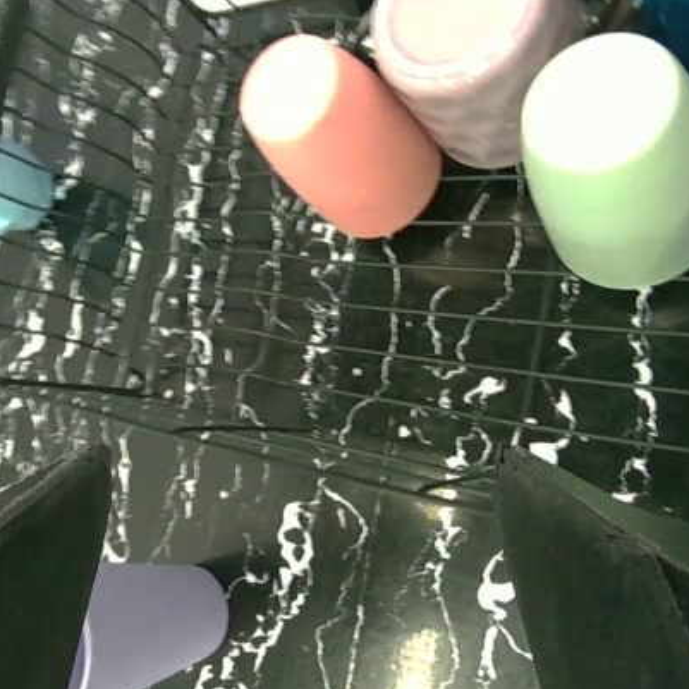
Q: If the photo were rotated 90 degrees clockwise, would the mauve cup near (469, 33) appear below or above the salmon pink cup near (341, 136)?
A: below
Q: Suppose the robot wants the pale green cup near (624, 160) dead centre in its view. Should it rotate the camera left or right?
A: right
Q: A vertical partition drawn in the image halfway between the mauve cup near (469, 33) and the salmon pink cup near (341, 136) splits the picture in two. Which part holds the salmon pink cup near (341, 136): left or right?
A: left
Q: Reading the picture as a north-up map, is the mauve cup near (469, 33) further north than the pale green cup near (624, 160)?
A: yes
